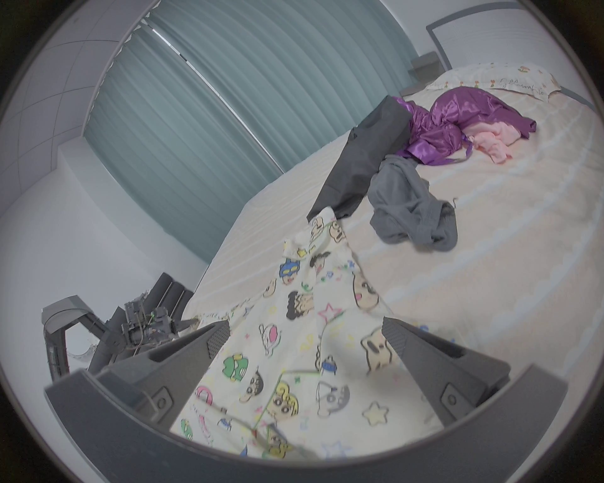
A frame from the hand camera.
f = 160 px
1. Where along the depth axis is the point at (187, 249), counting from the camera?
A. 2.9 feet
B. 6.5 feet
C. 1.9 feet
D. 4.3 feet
B
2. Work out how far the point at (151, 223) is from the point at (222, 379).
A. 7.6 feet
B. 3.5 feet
A
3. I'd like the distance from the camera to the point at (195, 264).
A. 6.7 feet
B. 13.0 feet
A
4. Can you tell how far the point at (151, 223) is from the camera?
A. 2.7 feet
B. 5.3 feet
B
